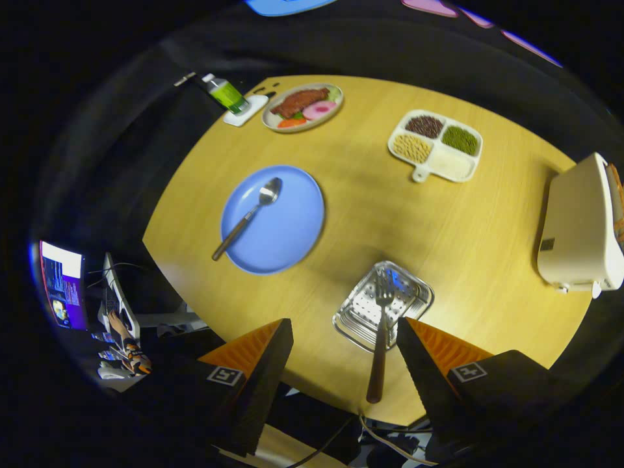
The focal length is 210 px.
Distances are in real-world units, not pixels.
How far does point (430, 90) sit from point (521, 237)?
1.439ft

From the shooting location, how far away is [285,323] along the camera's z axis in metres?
0.139

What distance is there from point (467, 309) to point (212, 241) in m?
0.468

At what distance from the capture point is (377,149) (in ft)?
1.096

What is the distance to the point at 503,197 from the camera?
0.760ft

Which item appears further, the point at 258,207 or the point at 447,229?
the point at 258,207

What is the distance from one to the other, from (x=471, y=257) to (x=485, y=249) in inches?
1.06

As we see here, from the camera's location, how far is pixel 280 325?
13.3 centimetres

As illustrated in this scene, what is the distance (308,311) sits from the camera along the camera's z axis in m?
0.296

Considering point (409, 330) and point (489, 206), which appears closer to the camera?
point (409, 330)

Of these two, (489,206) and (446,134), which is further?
(446,134)

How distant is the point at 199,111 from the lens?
732mm

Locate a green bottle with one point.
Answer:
[227, 94]

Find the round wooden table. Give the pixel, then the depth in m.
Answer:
[477, 247], 0.232 m

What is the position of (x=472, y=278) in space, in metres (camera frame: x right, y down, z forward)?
(0.216, 0.069, 0.223)

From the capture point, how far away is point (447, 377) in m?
0.056

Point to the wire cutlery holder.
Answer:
(361,312)

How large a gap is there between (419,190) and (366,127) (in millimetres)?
187

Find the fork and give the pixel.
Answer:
(378,351)

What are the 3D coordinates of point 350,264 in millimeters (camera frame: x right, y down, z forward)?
(54, 49, 293)

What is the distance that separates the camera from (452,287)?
23.1 centimetres

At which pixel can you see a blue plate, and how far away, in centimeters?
(288, 227), 34.4 centimeters

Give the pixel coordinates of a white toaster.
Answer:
[581, 224]
